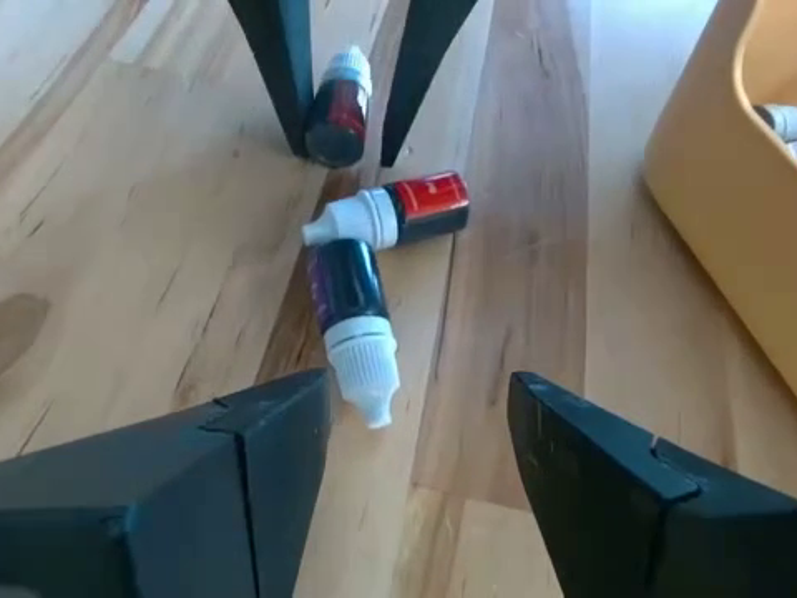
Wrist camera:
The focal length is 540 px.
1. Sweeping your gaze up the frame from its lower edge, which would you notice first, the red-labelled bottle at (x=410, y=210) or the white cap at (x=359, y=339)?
The white cap.
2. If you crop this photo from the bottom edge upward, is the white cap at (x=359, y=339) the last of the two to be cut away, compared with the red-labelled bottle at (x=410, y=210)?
No.
